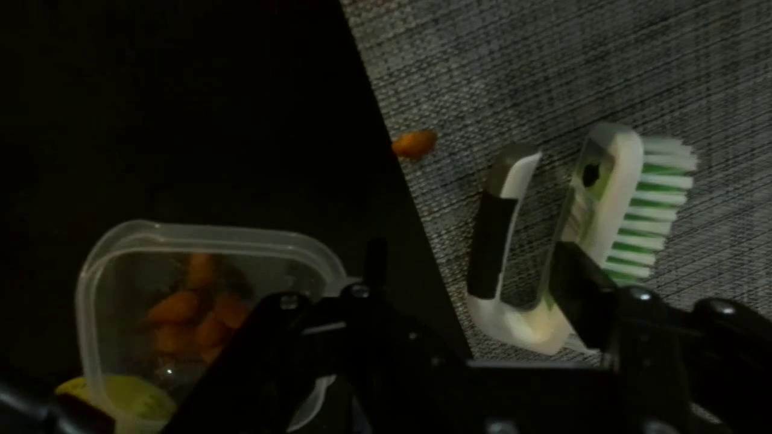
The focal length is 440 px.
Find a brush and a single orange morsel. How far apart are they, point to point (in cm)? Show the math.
Brush: pixel (617, 198), depth ≈ 15.9 cm
Single orange morsel: pixel (415, 144), depth ≈ 17.4 cm
Gap in the image plane ≈ 7.5 cm
Depth gap = 17.4 − 15.9 = 1.5 cm
Straight-line distance = √(gap in the image plane² + depth gap²) = √(7.5² + 1.5²) = 7.6 cm
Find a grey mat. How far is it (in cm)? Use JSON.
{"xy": [682, 66], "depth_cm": 18.1}
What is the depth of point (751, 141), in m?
0.201
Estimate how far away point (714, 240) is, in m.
0.221
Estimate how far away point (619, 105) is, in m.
0.183
